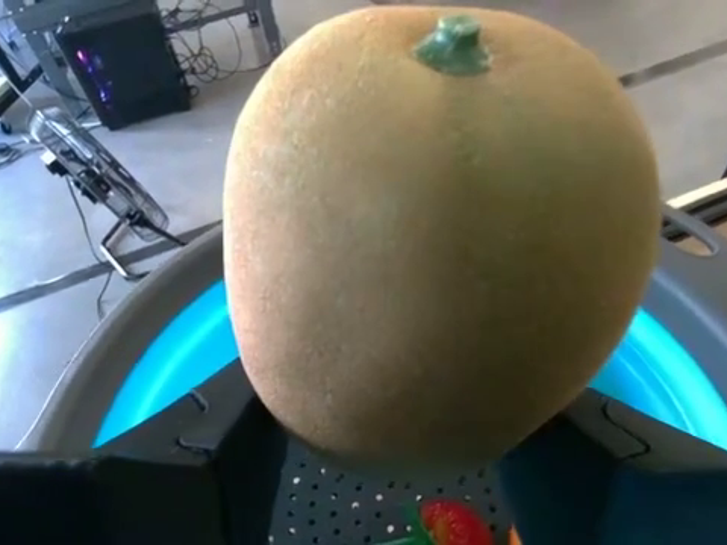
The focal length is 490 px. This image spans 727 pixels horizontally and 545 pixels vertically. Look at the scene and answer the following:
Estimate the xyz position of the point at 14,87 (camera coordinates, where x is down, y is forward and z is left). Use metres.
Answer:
(-1.037, 2.603, 1.948)

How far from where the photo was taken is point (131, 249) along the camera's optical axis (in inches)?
69.83

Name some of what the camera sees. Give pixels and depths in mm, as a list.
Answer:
- tan fruit (438, 227): 58 mm

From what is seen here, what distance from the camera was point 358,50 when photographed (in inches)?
2.39

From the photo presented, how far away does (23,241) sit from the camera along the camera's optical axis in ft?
6.206

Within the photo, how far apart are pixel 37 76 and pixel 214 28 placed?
3.542 ft

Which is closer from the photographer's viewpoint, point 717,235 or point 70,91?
point 717,235

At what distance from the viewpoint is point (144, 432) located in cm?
6.2

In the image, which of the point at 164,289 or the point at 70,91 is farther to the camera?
the point at 70,91

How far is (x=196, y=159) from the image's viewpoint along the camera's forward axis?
7.075ft

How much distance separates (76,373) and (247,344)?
10.8 centimetres

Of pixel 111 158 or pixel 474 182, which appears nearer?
pixel 474 182

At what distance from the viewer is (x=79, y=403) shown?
14.3cm

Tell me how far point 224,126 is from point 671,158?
187.5cm

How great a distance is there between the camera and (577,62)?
0.212ft

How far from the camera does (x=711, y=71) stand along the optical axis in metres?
2.190

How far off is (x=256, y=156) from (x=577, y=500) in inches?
2.48

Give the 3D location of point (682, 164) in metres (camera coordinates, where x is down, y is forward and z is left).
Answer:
(-0.386, 1.803, -1.133)
